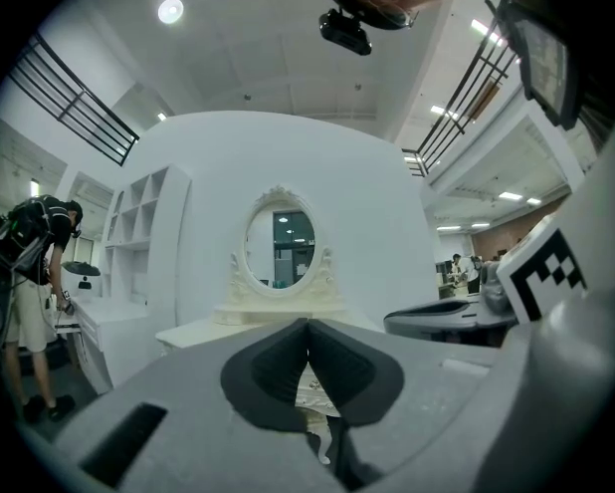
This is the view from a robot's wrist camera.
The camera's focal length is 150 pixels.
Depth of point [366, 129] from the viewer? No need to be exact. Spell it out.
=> Four hundred twenty-four centimetres
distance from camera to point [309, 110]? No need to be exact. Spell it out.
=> Three hundred ninety-seven centimetres
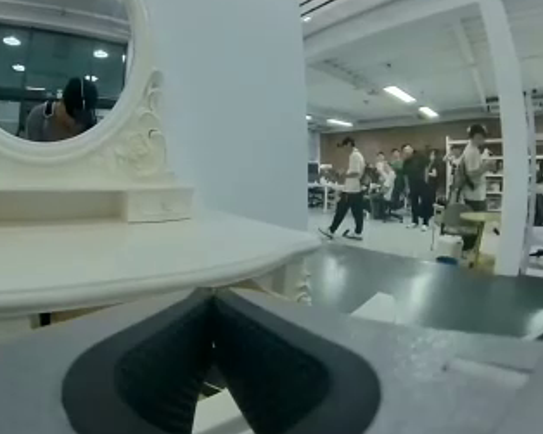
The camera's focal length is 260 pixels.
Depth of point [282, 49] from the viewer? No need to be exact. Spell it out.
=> One hundred one centimetres
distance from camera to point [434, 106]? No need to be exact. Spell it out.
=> Five hundred fifty-two centimetres
